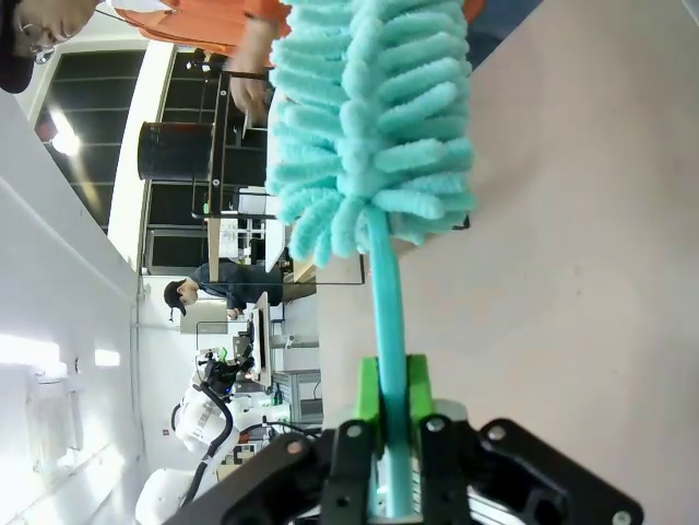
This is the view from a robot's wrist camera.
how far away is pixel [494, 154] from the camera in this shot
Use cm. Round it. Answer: About 47 centimetres
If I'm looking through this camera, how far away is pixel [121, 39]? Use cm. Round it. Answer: About 488 centimetres
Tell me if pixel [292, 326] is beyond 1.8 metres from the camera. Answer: Yes
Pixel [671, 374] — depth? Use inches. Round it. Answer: About 9 inches
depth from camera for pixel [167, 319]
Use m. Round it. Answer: About 5.56 metres
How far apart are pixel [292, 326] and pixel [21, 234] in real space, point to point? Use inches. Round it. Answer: About 104 inches
